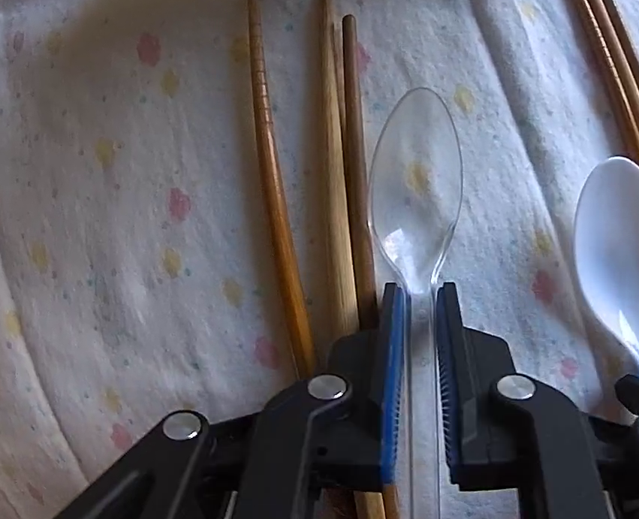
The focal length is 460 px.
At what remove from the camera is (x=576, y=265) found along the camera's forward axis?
0.129 metres

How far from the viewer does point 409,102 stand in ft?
0.425

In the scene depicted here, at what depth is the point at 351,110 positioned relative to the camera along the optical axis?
0.423 feet

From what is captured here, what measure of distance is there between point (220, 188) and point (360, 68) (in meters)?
0.055

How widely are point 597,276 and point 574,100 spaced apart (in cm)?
5.9

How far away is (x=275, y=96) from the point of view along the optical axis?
0.130m

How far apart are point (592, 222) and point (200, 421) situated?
0.410ft

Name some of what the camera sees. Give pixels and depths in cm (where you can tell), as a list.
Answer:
- white spoon (620, 235): 12.7 cm
- cloth (46, 145): 13.3 cm
- clear plastic spoon (417, 175)

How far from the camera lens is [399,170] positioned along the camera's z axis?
13.1 cm

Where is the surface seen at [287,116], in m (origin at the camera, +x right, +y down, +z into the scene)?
(-0.010, -0.041, 0.131)

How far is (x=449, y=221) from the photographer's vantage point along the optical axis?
131 mm

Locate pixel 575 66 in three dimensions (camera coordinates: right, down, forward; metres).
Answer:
(0.085, -0.064, 0.128)

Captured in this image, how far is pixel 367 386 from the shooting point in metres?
0.086

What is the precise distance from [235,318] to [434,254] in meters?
0.061

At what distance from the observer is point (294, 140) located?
13.1 cm
